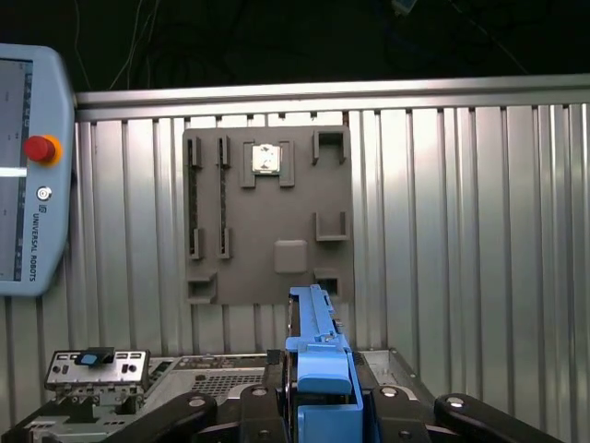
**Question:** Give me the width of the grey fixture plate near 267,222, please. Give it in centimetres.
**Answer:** 19.5cm

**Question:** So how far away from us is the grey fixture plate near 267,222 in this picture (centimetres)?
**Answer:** 45.0cm

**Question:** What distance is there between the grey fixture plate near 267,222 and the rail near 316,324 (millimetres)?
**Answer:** 285mm

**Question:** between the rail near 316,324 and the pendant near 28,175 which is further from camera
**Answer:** The pendant

